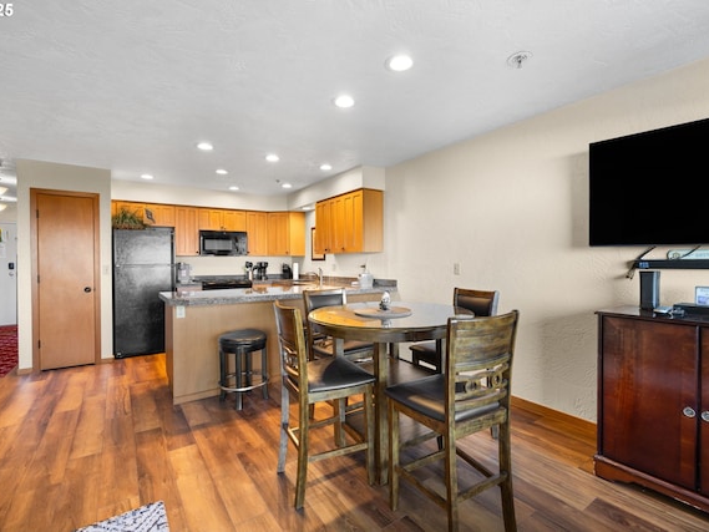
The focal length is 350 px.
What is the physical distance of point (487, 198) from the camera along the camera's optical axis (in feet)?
10.8

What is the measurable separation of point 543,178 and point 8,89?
12.8ft

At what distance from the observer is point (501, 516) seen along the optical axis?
67.8 inches

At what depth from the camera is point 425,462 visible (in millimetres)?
1764

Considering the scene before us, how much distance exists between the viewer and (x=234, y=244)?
613 cm

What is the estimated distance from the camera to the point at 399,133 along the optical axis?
3.31 meters

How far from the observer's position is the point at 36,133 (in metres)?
3.18

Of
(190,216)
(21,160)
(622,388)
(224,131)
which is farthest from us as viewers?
(190,216)

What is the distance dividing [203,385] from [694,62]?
14.0ft

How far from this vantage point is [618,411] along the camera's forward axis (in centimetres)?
195

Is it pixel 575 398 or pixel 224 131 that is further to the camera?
pixel 224 131

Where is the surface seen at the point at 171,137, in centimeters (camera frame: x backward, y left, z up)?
(-335, 175, 122)

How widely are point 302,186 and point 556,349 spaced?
4269 millimetres

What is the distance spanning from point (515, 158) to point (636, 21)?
133 cm

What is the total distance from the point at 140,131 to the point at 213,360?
218cm

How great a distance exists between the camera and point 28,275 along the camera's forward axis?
13.3 feet

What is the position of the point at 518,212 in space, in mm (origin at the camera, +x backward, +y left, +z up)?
(-3025, -1416, 461)

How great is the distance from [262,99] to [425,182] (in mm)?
2052

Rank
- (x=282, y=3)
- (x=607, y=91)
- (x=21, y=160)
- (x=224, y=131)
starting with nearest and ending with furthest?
(x=282, y=3) < (x=607, y=91) < (x=224, y=131) < (x=21, y=160)

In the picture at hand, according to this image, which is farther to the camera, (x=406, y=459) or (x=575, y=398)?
(x=575, y=398)

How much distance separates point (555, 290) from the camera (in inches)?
109

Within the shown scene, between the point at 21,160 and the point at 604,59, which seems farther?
the point at 21,160

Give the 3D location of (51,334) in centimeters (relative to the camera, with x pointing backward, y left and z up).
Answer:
(-415, 357, -81)
